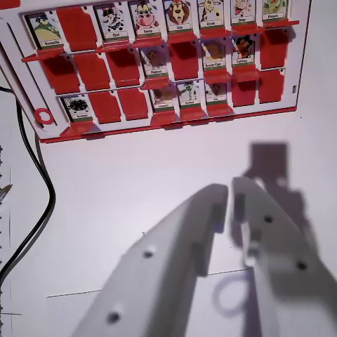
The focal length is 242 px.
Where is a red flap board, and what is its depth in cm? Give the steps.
Pixel: (286, 78)
Edges: (5, 71), (302, 71)
Size in the image = 302 − 5 = 297 px
Real size ≈ 30.4 cm
Depth = focal length × real size ÷ size in the image = 242 × 30.4 ÷ 297 = 24.8 cm
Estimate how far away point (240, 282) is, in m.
0.27
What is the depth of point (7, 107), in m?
0.30
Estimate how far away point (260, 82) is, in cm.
27.3
